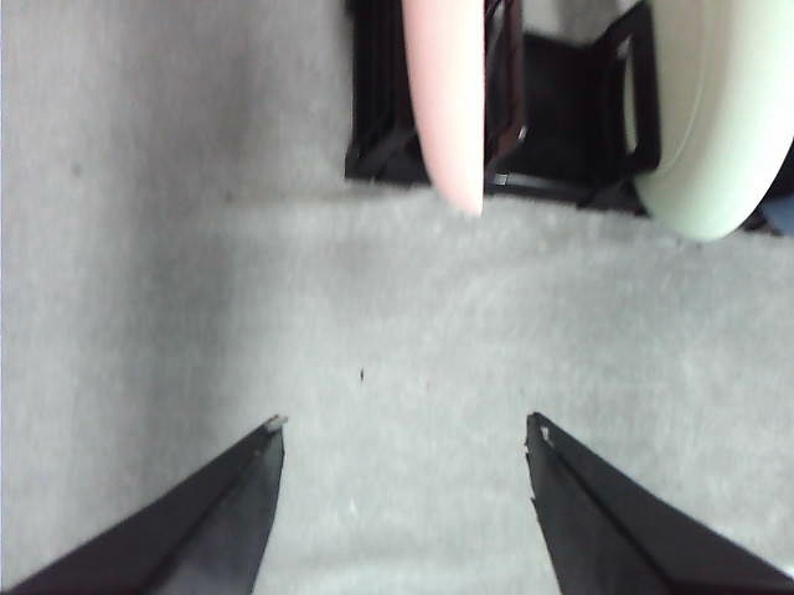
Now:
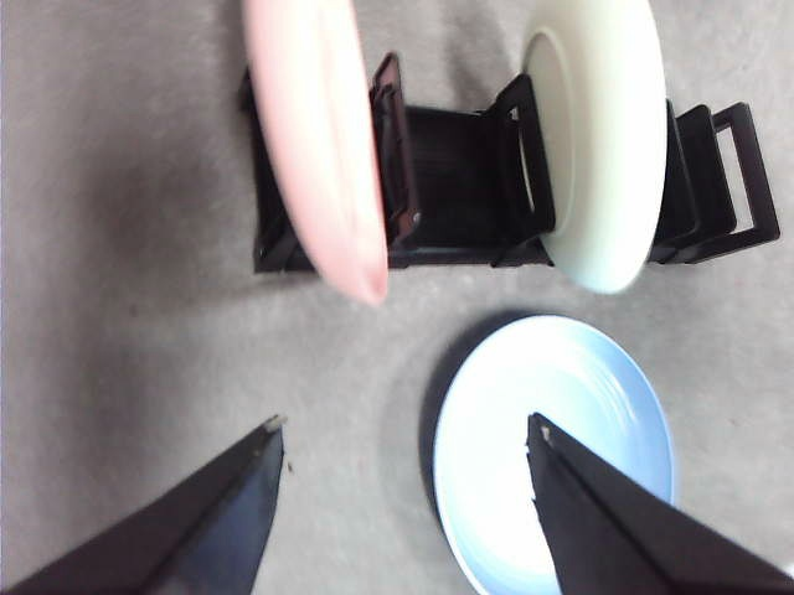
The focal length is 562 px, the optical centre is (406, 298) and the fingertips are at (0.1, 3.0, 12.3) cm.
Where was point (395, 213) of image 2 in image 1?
[492, 133]
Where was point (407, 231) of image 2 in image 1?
[506, 150]
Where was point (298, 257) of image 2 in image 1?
[391, 167]
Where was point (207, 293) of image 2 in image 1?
[300, 191]
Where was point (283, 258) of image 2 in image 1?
[376, 166]
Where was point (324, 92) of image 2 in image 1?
out of view
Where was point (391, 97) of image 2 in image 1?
[507, 6]
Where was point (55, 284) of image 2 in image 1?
[156, 159]
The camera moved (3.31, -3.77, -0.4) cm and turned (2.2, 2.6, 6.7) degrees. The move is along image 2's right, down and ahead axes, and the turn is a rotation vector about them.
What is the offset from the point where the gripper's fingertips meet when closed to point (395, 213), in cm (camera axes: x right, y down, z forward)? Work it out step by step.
In image 1: (492, 133)
Lens distortion: small
Corrected for the turn = (492, 133) rotated by (-2.2, -2.6, -6.7) degrees = (447, 150)
Parallax in y = 150 - 213 = -63 px
Pixels from centre = 150 - 298 = -148 px
Depth = (focal length * move down - pixels from centre * move ahead) / parallax = (562 * (-3.77) - (-148) * (-0.4)) / (-63) = (-2118.74 - 59.2) / (-63) = -2177.94 / (-63) = 34.6 cm
Right of the camera = (x - centre x) * depth / focal length = (395 - 406) * 34.6 / 562 = -0.7 cm
Down from the camera = (y - centre y) * depth / focal length = (213 - 298) * 34.6 / 562 = -5.2 cm
Offset = (right, down, depth) - fingertips = (-0.7, -5.2, 34.6) - (0.1, 3.0, 12.3) = (-0.8, -8.2, 22.3) cm
Between the fingers? no
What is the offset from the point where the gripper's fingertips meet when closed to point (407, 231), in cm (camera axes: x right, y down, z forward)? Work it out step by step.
In image 1: (506, 150)
Lens distortion: small
Corrected for the turn = (506, 150) rotated by (-2.2, -2.6, -6.7) degrees = (463, 165)
Parallax in y = 165 - 231 = -66 px
Pixels from centre = 165 - 298 = -133 px
Depth = (focal length * move down - pixels from centre * move ahead) / parallax = (562 * (-3.77) - (-133) * (-0.4)) / (-66) = (-2118.74 - 53.2) / (-66) = -2171.94 / (-66) = 32.9 cm
Right of the camera = (x - centre x) * depth / focal length = (407 - 406) * 32.9 / 562 = 0.1 cm
Down from the camera = (y - centre y) * depth / focal length = (231 - 298) * 32.9 / 562 = -3.9 cm
Offset = (right, down, depth) - fingertips = (0.1, -3.9, 32.9) - (0.1, 3.0, 12.3) = (0.0, -6.9, 20.6) cm
Between the fingers? no
